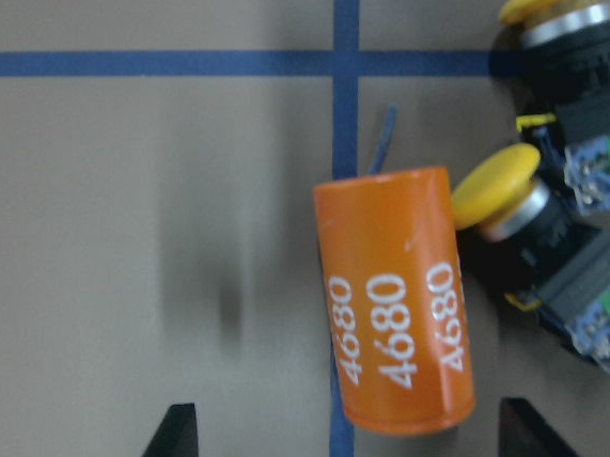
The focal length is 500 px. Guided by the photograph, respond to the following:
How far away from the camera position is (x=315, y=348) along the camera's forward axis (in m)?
0.200

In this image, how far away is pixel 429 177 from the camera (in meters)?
0.153

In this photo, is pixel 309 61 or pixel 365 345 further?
pixel 309 61

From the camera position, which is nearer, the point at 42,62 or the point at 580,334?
the point at 580,334

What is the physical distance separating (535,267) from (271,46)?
0.417ft

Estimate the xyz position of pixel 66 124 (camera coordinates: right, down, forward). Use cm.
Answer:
(-9.5, -4.2, 19.8)

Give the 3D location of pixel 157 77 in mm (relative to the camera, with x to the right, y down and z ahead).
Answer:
(-58, -60, 196)

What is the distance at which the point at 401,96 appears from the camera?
0.637 feet

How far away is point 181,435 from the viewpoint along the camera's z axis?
0.128 meters

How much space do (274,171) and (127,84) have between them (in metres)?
0.067

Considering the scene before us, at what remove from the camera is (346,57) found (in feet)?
0.637

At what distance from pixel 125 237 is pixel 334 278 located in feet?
0.301

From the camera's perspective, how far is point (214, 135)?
0.197 metres

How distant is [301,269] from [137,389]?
8.4cm

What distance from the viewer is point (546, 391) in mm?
198

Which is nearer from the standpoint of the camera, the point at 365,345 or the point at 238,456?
the point at 365,345

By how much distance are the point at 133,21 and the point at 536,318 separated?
19.8cm

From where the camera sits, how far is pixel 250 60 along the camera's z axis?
0.195 metres

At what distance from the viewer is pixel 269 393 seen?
0.202 m

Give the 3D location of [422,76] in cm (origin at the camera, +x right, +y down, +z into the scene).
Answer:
(4.6, -5.9, 19.4)

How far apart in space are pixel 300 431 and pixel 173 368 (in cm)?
5.8
